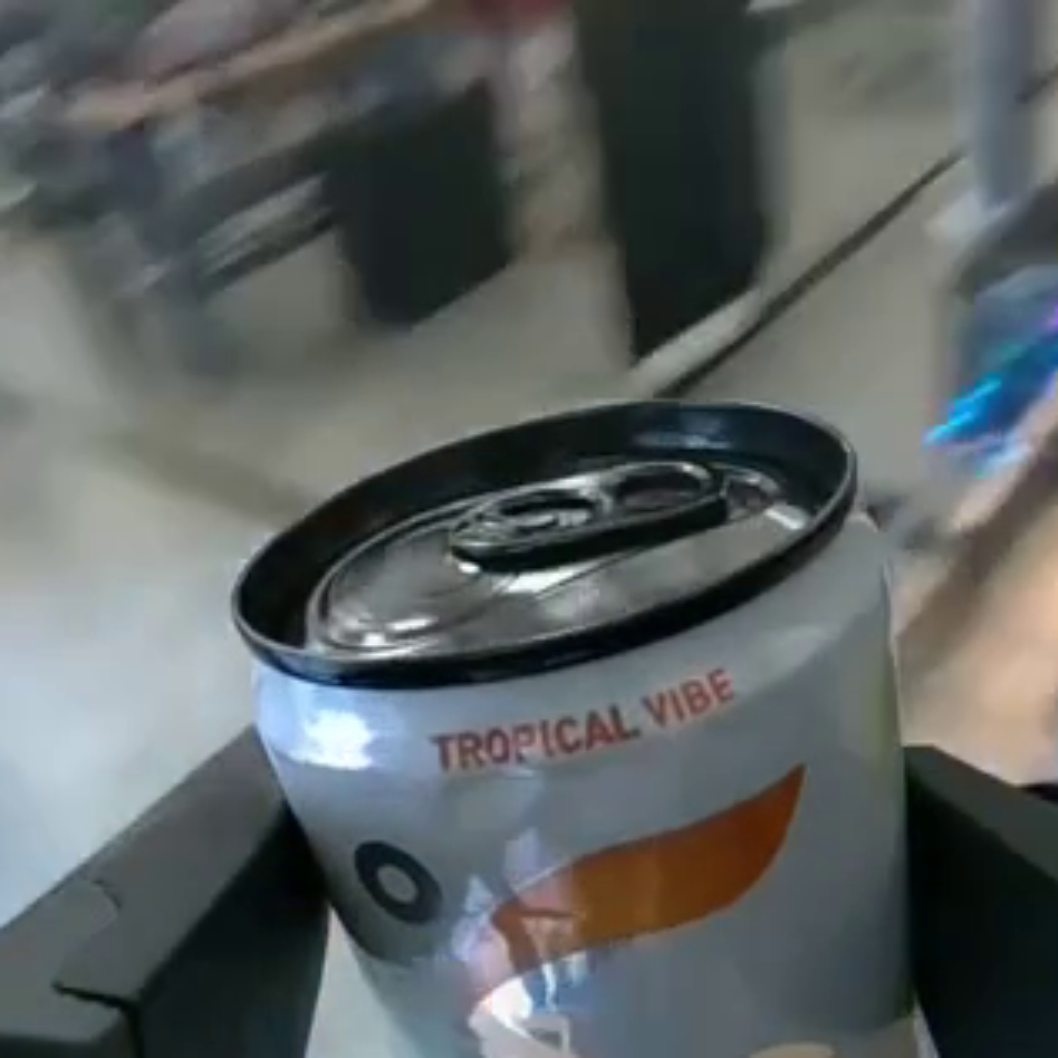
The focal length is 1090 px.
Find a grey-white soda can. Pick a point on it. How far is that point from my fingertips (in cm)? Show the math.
Where the fingertips would meet: pixel (626, 799), depth ≈ 11.0 cm
Grey-white soda can: pixel (587, 801), depth ≈ 7.9 cm
Ahead = object depth - fingertip depth = 7.9 - 11.0 = -3.1 cm
Right of the fingertips ≈ -0.6 cm
Down from the fingertips ≈ -0.5 cm
Distance = √(ahead² + right² + down²) = √((-3.1)² + (-0.6)² + (-0.5)²) = 3.2 cm
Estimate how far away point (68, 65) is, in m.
3.322
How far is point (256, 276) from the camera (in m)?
3.791
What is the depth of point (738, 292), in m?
2.898
